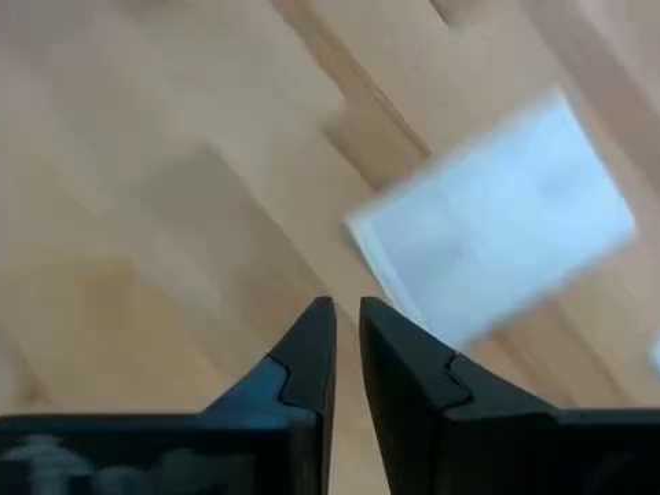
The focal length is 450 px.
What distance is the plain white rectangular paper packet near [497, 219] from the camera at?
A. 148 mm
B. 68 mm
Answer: A. 148 mm
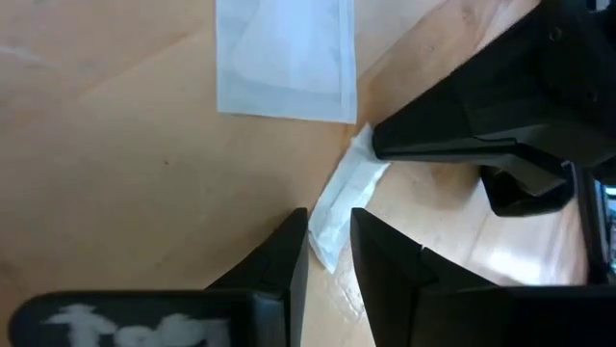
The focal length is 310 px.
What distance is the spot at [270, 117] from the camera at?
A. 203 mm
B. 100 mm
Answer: B. 100 mm
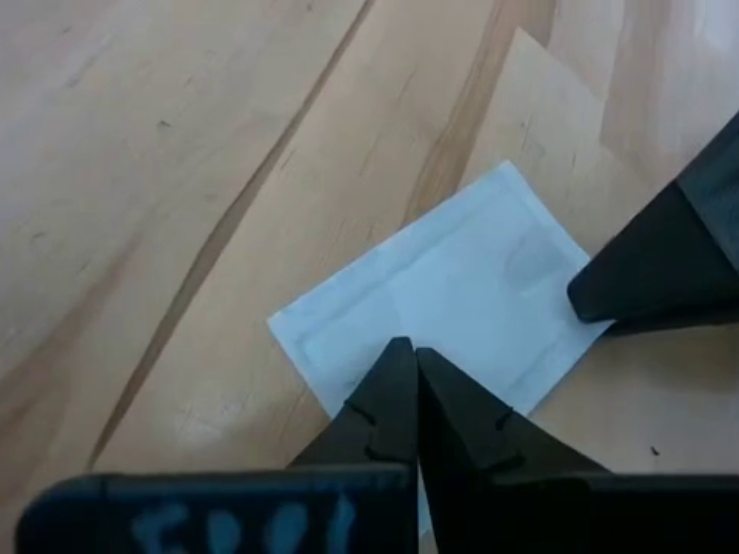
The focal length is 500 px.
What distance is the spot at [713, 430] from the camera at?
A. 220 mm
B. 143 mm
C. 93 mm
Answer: B. 143 mm
